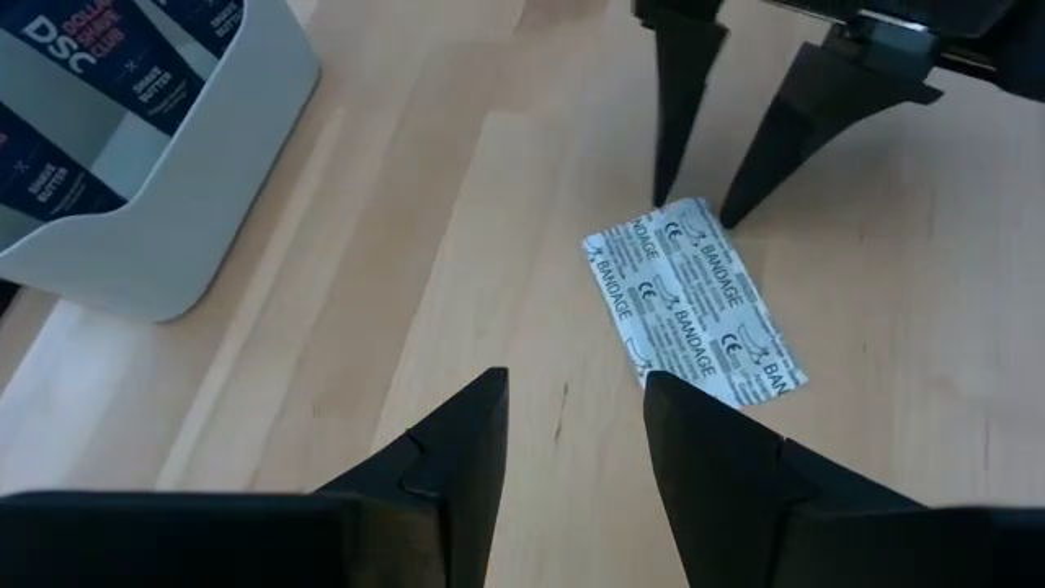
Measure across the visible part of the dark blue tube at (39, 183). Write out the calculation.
True size ≈ 3.3 cm
Edge pixels: (19, 209), (64, 152)
Size in pixels = √((64 - 19)² + (209 - 152)²) = 73 px
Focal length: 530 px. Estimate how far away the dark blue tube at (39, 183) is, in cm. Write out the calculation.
Depth = focal length · true size / size in pixels = 530 · 3.3 / 73 = 24.0 cm
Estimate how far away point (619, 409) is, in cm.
20.2
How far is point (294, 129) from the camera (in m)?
0.30
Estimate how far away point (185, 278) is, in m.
0.25
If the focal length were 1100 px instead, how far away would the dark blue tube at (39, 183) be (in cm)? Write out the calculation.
Depth = focal length · true size / size in pixels = 1100 · 3.3 / 73 = 49.7 cm
